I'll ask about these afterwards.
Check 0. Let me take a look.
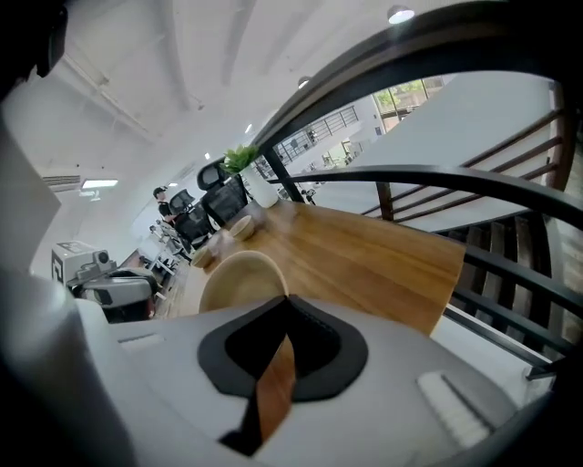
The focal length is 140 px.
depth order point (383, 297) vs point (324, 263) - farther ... point (324, 263)
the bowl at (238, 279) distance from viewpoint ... 154 millimeters
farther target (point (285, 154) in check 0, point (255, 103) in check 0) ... point (285, 154) in check 0
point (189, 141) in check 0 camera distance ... 3489 millimeters
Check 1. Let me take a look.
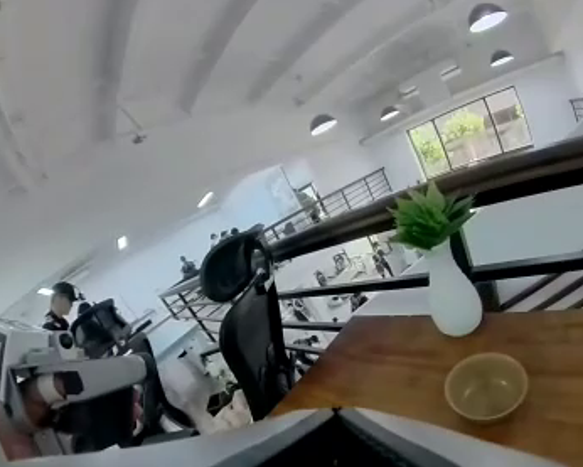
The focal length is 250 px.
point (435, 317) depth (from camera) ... 449 millimeters
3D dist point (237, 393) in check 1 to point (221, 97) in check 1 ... 5185 millimeters
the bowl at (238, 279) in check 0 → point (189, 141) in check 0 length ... 5442 millimeters
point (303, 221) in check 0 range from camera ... 403 millimeters
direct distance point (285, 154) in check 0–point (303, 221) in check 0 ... 5973 millimeters
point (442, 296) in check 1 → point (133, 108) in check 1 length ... 4912 millimeters
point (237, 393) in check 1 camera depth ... 1065 millimeters
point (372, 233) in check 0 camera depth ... 239 millimeters
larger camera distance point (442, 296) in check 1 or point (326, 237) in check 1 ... point (326, 237) in check 1
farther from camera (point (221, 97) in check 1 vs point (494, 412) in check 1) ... point (221, 97) in check 1
